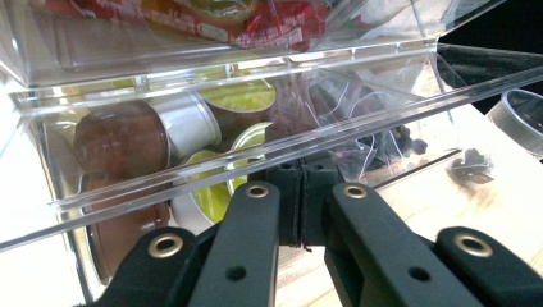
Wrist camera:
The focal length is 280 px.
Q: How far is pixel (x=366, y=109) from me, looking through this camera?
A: 228 mm
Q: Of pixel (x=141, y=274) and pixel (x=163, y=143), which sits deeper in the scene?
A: Pixel (x=163, y=143)
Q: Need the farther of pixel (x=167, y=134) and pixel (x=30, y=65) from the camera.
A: Pixel (x=167, y=134)
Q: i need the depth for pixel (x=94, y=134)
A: 141 mm
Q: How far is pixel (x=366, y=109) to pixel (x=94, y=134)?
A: 192 mm
